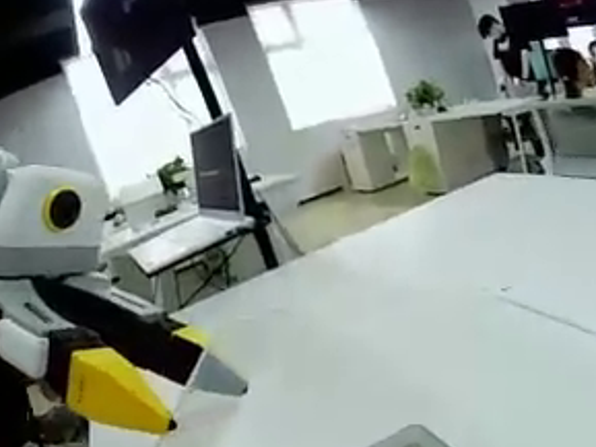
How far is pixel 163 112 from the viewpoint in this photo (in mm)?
4270

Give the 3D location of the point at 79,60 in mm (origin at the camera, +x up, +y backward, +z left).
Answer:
(1818, -3964, 2169)

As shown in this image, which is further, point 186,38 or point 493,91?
point 493,91

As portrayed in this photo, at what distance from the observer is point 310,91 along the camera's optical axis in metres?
5.021

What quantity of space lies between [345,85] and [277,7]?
4.078 ft

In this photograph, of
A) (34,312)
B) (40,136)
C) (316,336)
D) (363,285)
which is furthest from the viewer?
(40,136)

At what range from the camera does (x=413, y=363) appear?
1.574 feet

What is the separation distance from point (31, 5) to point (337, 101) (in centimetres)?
348.1

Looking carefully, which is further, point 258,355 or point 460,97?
point 460,97

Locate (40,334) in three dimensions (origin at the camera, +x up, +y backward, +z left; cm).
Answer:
(-4.6, -15.9, 11.0)

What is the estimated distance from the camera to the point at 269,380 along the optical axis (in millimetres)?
529

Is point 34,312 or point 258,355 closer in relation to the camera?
point 34,312

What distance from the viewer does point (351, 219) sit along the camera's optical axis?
4048 millimetres

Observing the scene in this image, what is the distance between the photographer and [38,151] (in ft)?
12.730

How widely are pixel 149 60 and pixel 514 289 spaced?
0.889m

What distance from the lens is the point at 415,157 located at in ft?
13.470

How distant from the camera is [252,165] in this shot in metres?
4.862

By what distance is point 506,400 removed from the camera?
369mm

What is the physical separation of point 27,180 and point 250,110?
188.66 inches

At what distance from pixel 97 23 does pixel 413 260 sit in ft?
3.387

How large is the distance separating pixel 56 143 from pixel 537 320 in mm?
4513

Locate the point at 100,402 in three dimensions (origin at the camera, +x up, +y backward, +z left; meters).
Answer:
(-0.070, -0.147, 0.076)

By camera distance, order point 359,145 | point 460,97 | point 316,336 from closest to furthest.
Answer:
point 316,336 < point 359,145 < point 460,97
